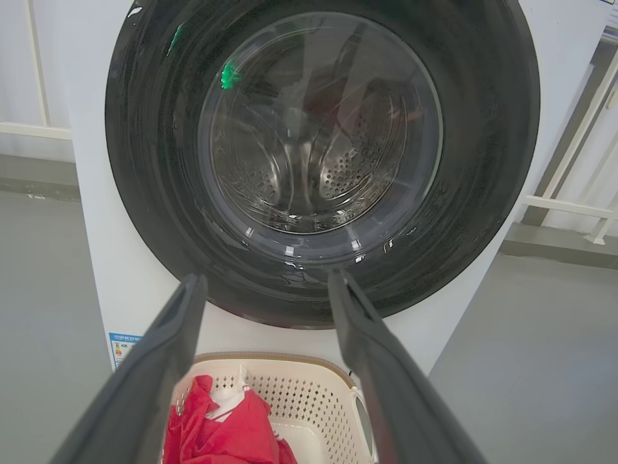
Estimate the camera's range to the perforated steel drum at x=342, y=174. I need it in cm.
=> 43.2 cm
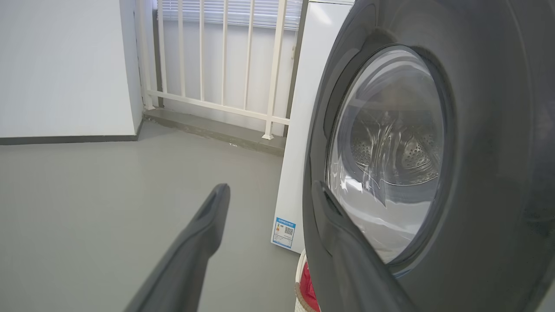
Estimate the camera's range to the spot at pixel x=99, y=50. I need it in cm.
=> 109.8 cm
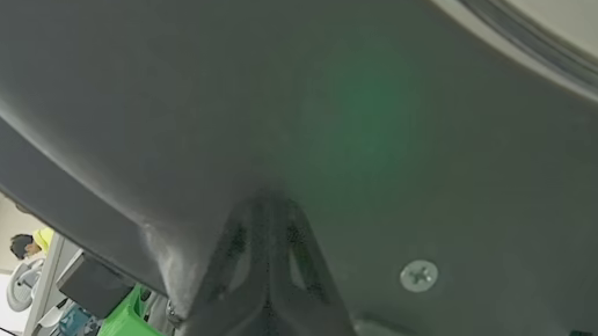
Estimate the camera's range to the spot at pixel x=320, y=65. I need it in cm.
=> 9.4 cm
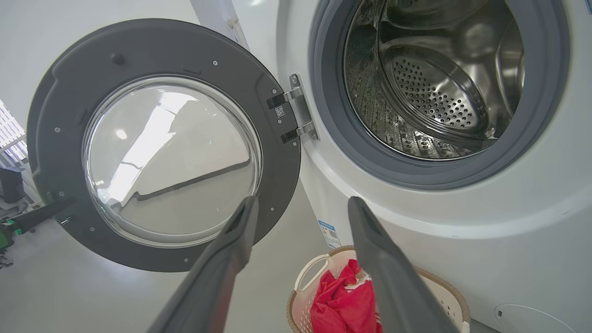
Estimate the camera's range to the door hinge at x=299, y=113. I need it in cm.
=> 44.3 cm
